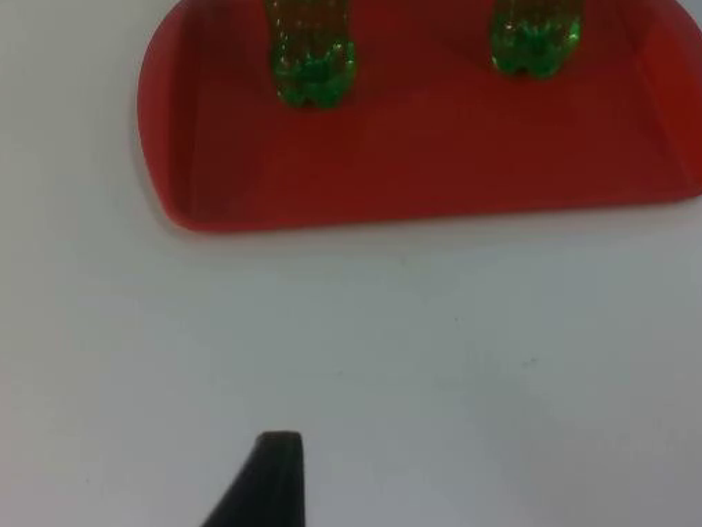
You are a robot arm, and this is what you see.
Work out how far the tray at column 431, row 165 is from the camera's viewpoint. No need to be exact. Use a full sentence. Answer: The camera is separated from the tray at column 431, row 165 by 55 cm.
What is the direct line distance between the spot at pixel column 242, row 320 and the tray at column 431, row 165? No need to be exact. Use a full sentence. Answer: The direct distance between the spot at pixel column 242, row 320 and the tray at column 431, row 165 works out to 16 cm.
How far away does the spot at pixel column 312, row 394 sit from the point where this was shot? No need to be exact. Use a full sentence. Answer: The distance from the camera to the spot at pixel column 312, row 394 is 45 cm.
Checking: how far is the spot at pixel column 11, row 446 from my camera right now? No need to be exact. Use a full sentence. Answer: Seen from the camera, the spot at pixel column 11, row 446 lies at a depth of 43 cm.
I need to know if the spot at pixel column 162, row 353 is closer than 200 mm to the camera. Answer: no
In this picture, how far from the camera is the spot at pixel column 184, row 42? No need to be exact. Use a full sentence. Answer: Seen from the camera, the spot at pixel column 184, row 42 lies at a depth of 61 cm.
